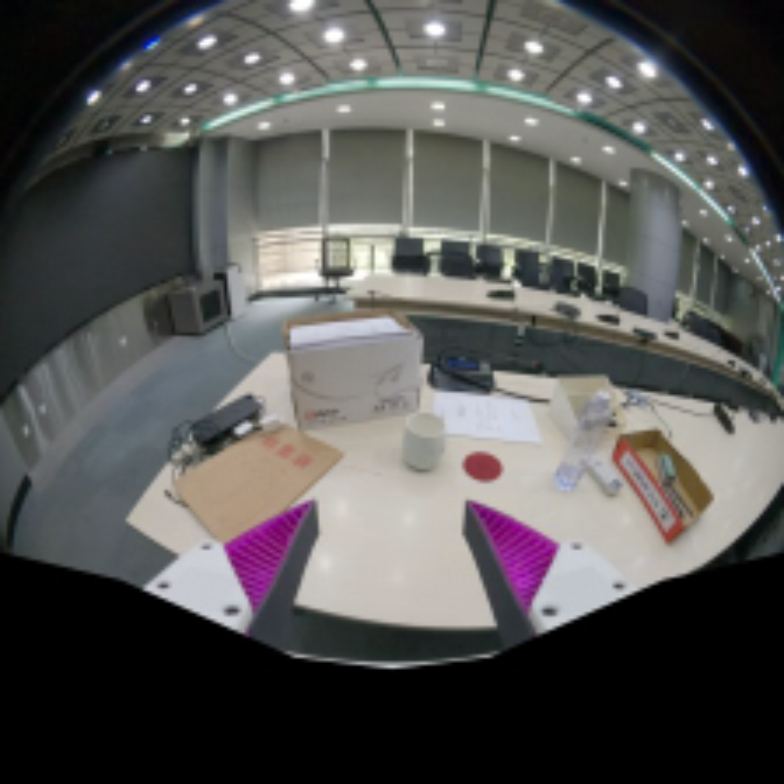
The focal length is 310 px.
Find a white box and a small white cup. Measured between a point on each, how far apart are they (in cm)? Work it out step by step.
White box: at (355, 369), depth ≈ 69.1 cm
Small white cup: at (425, 442), depth ≈ 59.4 cm
Difference across the image ≈ 21.2 cm
Depth difference = 69.1 - 59.4 = 9.7 cm
Distance = √(difference across the image² + depth difference²) = √(21.2² + 9.7²) = 23.3 cm
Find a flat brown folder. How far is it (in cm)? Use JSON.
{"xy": [253, 477], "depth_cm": 58.7}
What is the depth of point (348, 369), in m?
0.685
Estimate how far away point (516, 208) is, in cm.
454.3
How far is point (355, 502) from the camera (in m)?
0.559
